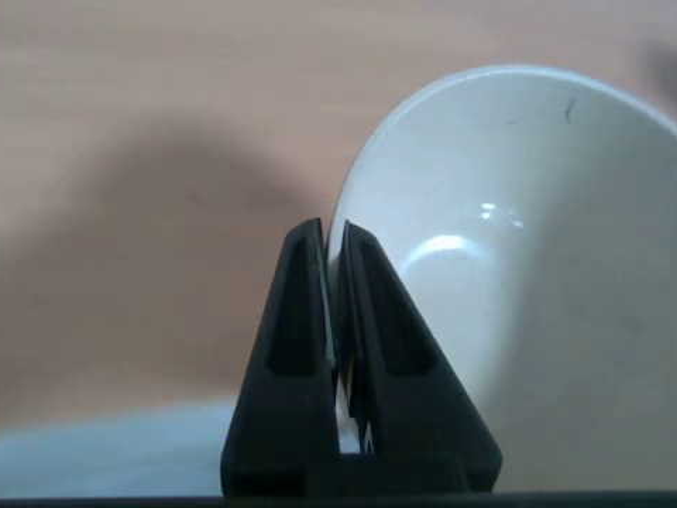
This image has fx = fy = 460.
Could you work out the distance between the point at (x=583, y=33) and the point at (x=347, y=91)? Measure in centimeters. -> The segment joining the point at (x=583, y=33) and the point at (x=347, y=91) has a length of 37.5 cm.
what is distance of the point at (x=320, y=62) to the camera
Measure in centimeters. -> The distance from the camera to the point at (x=320, y=62) is 32.1 cm.
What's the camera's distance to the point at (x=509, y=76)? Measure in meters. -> The distance from the camera to the point at (x=509, y=76) is 0.147 m.
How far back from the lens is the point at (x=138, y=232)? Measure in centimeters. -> Relative to the camera, the point at (x=138, y=232) sits at a depth of 20.1 cm.
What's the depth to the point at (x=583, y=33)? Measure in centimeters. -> The distance between the lens and the point at (x=583, y=33) is 54.0 cm.
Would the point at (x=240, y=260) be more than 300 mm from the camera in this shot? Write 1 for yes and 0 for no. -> 0
